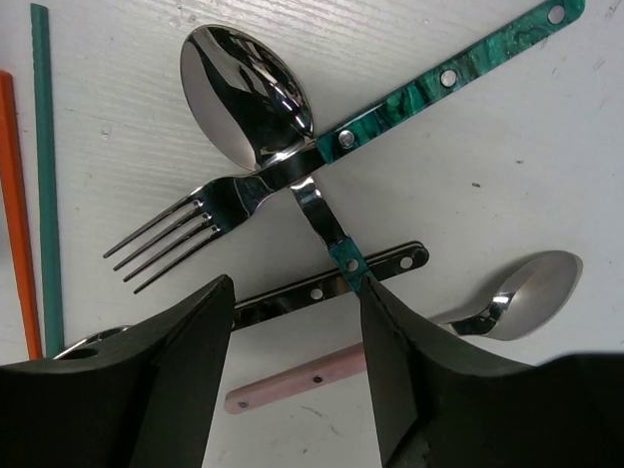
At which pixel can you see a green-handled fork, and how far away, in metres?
(452, 73), 0.153 metres

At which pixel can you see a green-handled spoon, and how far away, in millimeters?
(247,95), 148 millimeters

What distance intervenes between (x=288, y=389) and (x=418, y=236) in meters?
0.11

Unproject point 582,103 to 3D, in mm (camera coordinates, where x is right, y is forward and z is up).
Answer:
(119, 171, 57)

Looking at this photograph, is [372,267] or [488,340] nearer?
[372,267]

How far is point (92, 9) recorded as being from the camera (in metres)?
0.14

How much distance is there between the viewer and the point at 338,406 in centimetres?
23.7

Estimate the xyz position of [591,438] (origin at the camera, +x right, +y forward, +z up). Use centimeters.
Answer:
(2.3, 3.2, -1.7)

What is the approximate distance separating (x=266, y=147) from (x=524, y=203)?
127mm

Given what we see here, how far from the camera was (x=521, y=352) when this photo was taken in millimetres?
230

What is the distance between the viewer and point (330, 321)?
21.0 cm

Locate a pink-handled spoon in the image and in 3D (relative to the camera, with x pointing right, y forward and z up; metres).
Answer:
[293, 378], at (-0.011, 0.216, -0.081)

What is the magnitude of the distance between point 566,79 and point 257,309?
0.566 ft

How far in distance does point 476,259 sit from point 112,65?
187mm

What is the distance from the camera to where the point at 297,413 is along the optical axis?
237mm

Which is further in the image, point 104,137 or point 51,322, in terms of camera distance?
point 51,322

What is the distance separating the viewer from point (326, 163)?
0.16 meters

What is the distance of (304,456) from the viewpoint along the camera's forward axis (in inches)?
10.01

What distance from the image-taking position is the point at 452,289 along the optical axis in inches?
8.14

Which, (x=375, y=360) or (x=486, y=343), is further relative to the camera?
(x=486, y=343)
